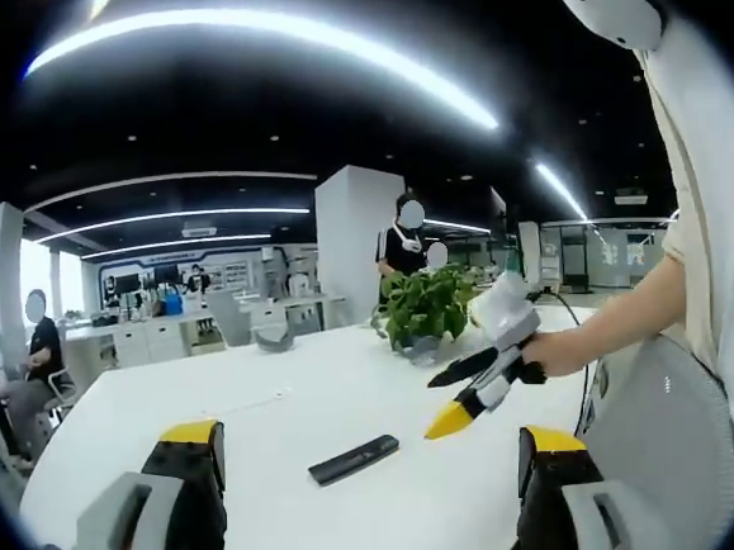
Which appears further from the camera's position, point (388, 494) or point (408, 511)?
point (388, 494)

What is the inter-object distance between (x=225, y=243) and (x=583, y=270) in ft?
23.427

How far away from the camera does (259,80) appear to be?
185.6 centimetres

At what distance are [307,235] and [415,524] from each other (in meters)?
5.284

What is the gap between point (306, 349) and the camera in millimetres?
987

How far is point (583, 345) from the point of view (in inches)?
8.13

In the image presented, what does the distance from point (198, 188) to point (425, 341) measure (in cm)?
457.0

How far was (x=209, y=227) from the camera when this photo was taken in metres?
4.437

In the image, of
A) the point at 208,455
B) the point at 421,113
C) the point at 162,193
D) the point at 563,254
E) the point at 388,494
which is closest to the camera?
the point at 208,455

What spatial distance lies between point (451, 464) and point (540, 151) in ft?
13.049

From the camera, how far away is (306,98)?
220.1cm

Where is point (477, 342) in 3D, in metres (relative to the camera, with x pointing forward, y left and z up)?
(0.869, -0.390, -0.236)

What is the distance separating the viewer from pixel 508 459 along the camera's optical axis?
278 mm

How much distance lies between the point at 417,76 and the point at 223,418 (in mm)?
2711

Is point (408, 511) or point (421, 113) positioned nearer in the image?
point (408, 511)

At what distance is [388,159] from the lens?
11.391 ft

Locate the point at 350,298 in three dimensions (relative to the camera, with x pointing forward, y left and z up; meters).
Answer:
(3.359, 0.207, -0.295)

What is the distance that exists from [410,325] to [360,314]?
244.2cm

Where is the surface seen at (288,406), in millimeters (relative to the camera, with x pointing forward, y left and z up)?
(529, 178, -289)

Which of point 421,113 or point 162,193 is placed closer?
point 421,113

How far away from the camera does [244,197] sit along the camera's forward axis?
4262 millimetres

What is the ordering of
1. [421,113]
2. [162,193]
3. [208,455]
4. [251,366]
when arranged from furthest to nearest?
[162,193]
[421,113]
[251,366]
[208,455]

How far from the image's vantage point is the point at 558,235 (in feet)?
14.782
